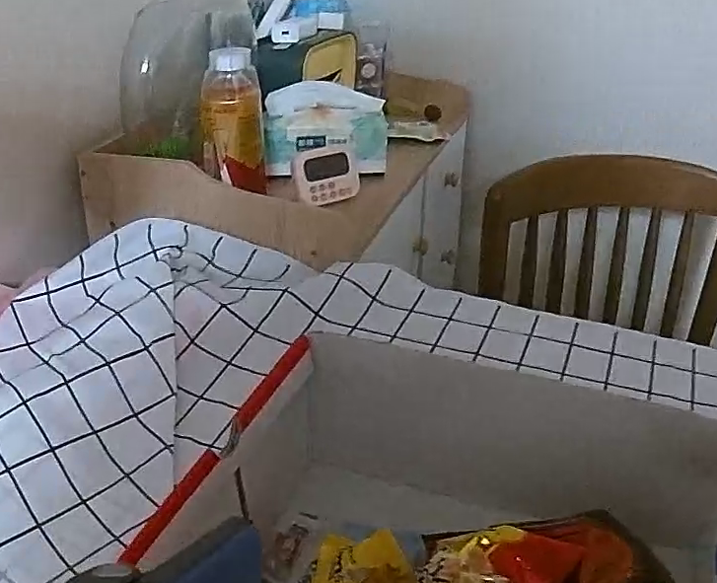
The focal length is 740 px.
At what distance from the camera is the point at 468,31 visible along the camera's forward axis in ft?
3.875

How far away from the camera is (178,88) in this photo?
30.39 inches

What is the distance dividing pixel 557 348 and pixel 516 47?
705 mm

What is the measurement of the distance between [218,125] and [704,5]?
2.599 ft

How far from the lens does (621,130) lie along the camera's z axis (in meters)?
1.170

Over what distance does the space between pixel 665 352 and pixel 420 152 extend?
48.8 centimetres

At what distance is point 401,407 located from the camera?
0.464 m

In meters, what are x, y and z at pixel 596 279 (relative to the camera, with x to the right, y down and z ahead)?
(0.371, -0.021, 1.119)

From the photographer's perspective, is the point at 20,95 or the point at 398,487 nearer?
the point at 398,487

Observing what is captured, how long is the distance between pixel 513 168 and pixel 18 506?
1.025 meters

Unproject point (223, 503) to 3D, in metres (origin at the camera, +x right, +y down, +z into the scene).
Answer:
(-0.076, 0.113, 0.388)

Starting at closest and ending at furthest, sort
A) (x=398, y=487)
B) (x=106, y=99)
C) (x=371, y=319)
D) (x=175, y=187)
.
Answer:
(x=398, y=487) → (x=371, y=319) → (x=175, y=187) → (x=106, y=99)

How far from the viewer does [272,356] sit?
24.64 inches

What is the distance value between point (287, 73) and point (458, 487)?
0.649 metres

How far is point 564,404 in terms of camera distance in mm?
419

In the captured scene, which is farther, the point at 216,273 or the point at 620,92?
the point at 620,92

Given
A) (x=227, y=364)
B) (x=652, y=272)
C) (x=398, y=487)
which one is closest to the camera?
(x=398, y=487)

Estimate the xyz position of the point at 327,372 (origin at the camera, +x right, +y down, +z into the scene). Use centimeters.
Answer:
(-2.0, 5.1, 47.3)

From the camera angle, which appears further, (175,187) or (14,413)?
(175,187)

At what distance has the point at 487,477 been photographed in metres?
0.461

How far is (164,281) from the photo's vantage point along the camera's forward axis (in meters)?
0.632

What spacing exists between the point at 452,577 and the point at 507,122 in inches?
40.04

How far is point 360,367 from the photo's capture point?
464 mm
